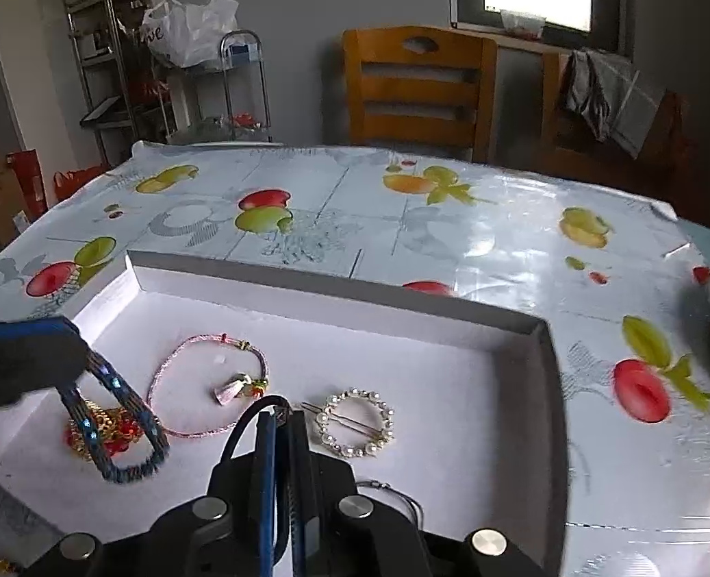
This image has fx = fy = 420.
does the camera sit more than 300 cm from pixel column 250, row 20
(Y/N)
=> N
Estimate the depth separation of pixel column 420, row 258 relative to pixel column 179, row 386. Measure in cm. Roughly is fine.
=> About 11 cm
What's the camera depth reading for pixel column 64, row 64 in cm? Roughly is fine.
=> About 174 cm
